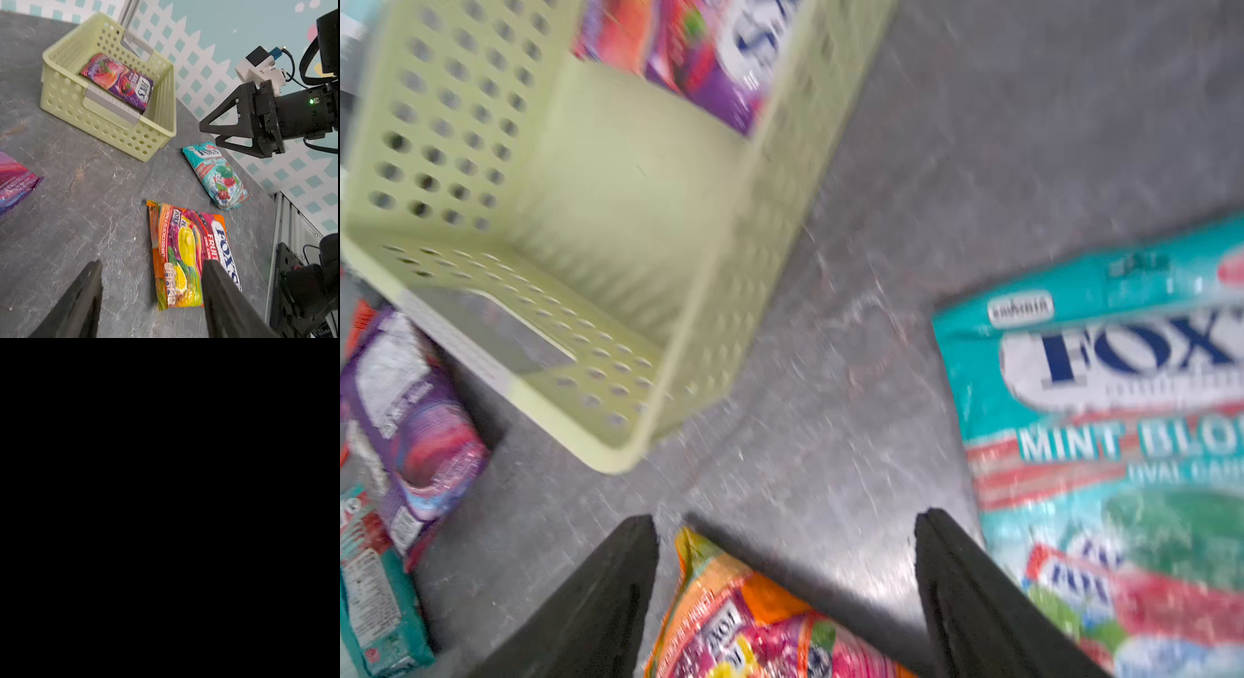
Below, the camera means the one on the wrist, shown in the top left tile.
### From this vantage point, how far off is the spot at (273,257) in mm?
443

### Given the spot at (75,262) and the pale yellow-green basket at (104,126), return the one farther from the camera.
pale yellow-green basket at (104,126)

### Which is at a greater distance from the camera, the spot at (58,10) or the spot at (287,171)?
spot at (287,171)

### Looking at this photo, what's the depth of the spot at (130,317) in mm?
222

